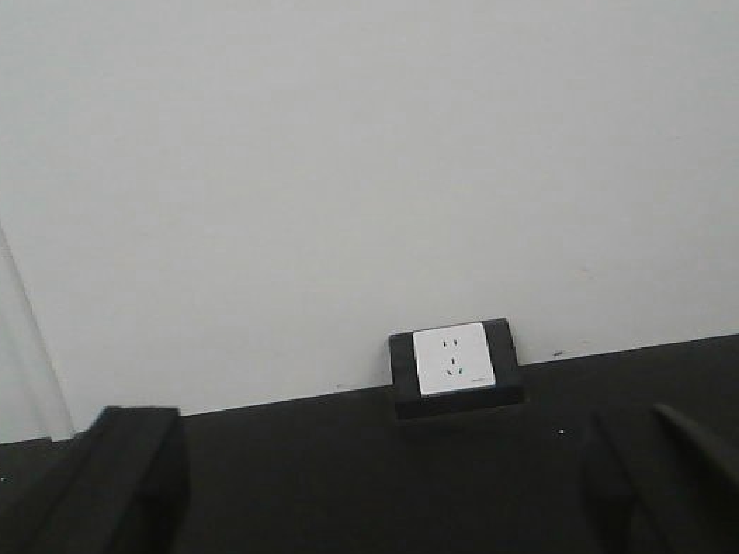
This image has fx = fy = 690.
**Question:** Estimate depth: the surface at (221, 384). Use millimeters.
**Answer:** 891 millimeters

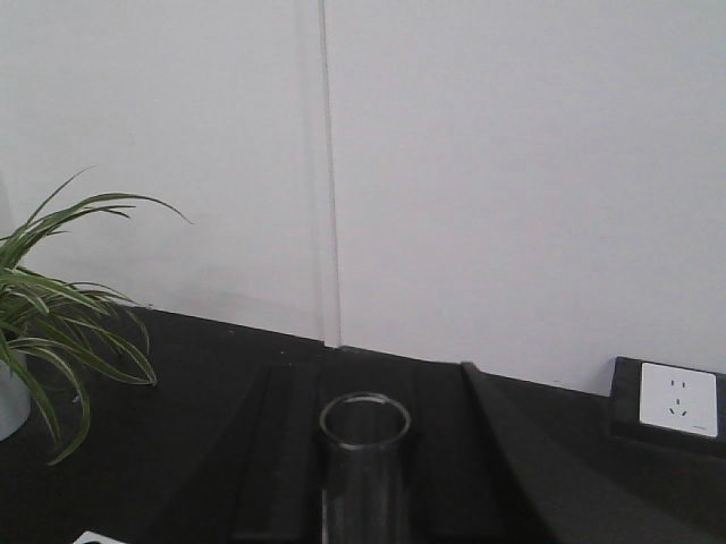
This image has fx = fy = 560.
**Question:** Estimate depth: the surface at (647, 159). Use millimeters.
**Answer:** 689 millimeters

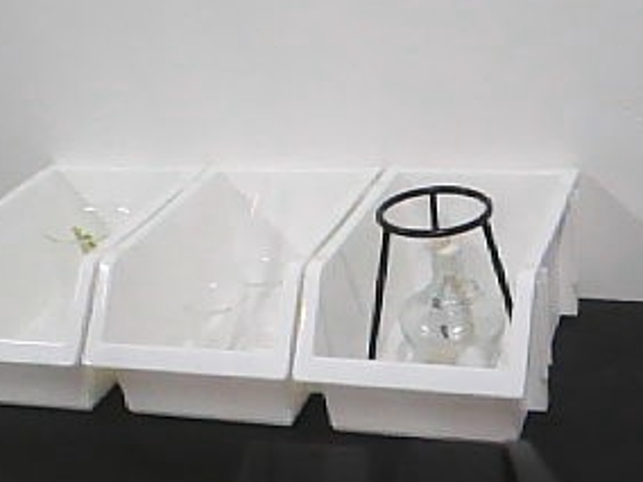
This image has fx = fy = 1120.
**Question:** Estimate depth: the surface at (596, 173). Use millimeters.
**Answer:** 848 millimeters

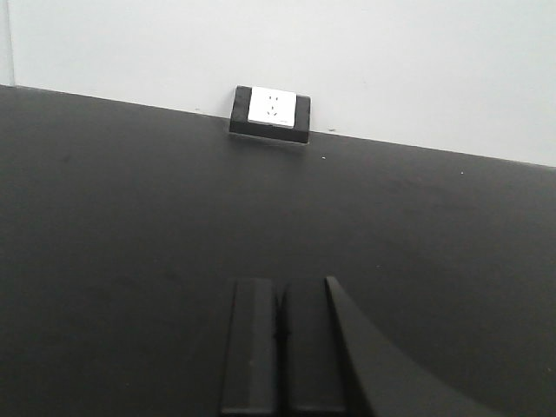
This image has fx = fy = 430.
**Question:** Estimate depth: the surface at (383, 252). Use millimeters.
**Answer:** 490 millimeters

